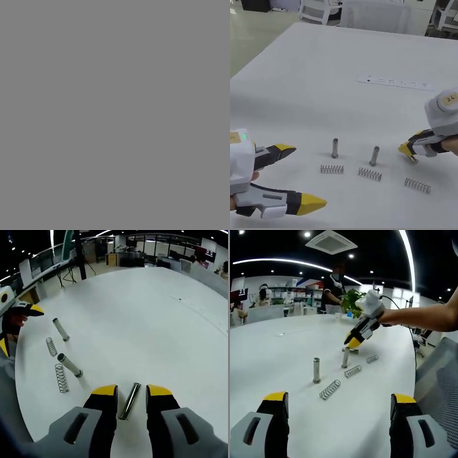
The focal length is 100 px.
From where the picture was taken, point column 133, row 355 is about 0.172 m away.
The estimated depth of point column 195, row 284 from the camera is 0.436 m.
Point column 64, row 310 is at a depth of 0.299 m.
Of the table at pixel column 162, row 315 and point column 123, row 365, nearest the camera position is point column 123, row 365.
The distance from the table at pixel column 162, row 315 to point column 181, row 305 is 0.108 m.
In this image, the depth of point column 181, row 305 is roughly 0.259 m.
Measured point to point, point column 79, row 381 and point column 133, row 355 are 0.104 m apart.
